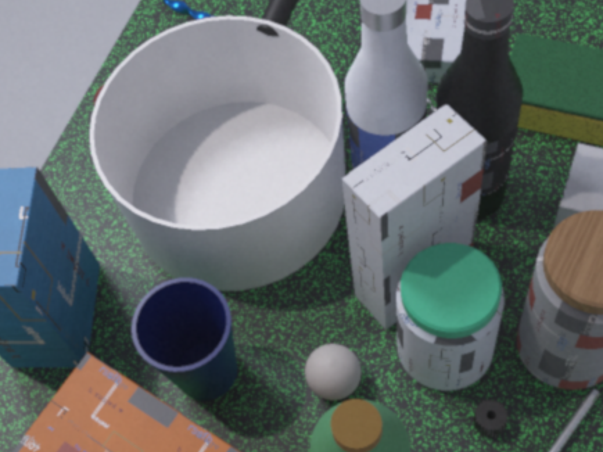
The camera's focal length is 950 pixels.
Give the depth of the ball at <333, 372> relative to the camera. Give it in cm. No need to be exact. Reply in plain English.
=> From the viewpoint of this photo, the ball at <333, 372> is 71 cm away.
Please tell me the depth of the jar at <448, 315> as seen from the camera. Give it in cm. No need to be exact. Reply in plain English.
=> The camera sees the jar at <448, 315> at a depth of 65 cm.
I'd like the distance from the camera to the spot at pixel <160, 88>. Give it in cm. No need to be exact. Reply in plain English.
=> Measured from the camera, the spot at pixel <160, 88> is 84 cm away.
If I'm looking through this camera, how far away is the spot at pixel <469, 239> in cm? No need to be exact. Reply in plain English.
=> Relative to the camera, the spot at pixel <469, 239> sits at a depth of 74 cm.
Q: distance between the spot at pixel <151, 379> and the jar at <448, 315> in cm? No need to be exact. Reply in plain English.
=> The spot at pixel <151, 379> and the jar at <448, 315> sit about 26 cm from each other.
is the spot at pixel <14, 74> behind the spot at pixel <143, 56> depth-wise
=> Yes
